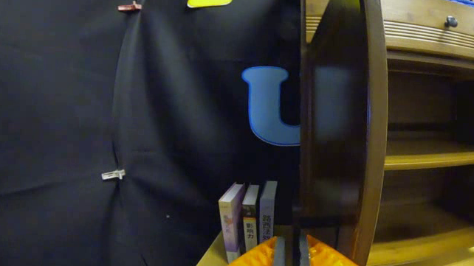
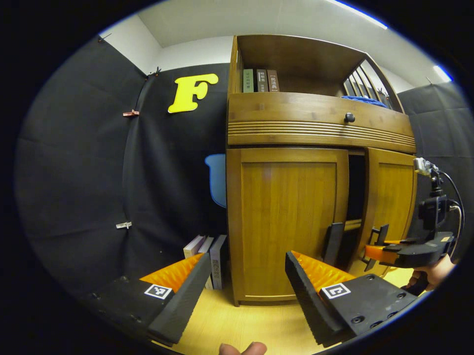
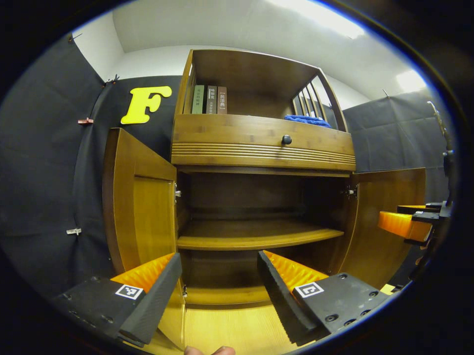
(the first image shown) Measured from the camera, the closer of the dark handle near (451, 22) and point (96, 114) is the dark handle near (451, 22).
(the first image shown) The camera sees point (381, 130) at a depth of 0.098 meters.
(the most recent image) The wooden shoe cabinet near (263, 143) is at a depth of 0.385 meters.
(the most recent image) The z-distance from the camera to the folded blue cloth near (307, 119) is 0.506 meters.
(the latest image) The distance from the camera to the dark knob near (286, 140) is 0.373 meters.
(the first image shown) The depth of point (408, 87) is 0.603 meters.
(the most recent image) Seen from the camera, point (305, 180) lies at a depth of 0.744 meters.
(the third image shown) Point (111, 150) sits 0.081 meters from the camera.
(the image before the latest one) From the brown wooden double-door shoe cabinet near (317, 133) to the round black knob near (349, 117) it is 0.096 meters.
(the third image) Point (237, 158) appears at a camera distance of 0.372 meters.
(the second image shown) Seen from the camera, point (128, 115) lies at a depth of 0.709 meters.
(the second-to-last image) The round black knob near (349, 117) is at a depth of 0.265 meters.
